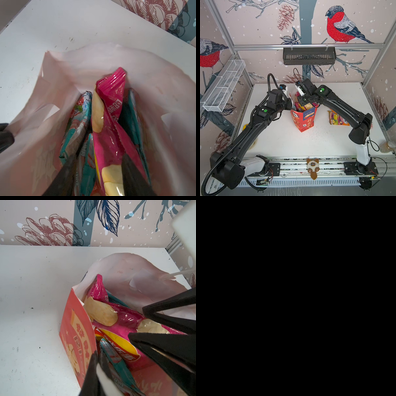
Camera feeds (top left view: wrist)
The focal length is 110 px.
Horizontally speaking, is the pink chip bag near (110,105) right of the tool tip?
A. No B. Yes
B
What is the forward (approach-axis) distance from the jaw tips to the pink chip bag near (110,105)?
A. 11.6 inches B. 2.3 inches C. 6.8 inches D. 4.0 inches
B
